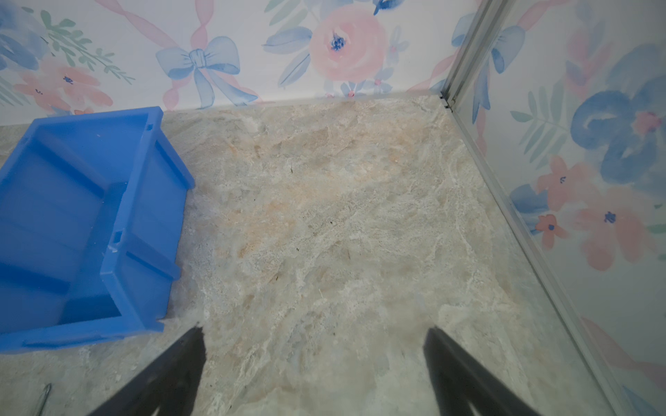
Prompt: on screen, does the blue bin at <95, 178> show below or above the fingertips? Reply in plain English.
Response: The blue bin at <95, 178> appears above the fingertips in the camera image.

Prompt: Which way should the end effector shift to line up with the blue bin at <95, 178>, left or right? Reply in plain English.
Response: To reach the blue bin at <95, 178>, the hand has to go left.

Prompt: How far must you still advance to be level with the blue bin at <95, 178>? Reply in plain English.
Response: Along the gripper's pointing direction, the blue bin at <95, 178> lies ahead of the fingertips by 275 mm.

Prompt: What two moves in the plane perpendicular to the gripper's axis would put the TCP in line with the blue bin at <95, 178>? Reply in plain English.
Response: Aligning the claw with the blue bin at <95, 178> in the gripper frame takes 332 mm to the left and 36 mm down.

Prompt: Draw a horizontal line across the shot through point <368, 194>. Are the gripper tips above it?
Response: No.

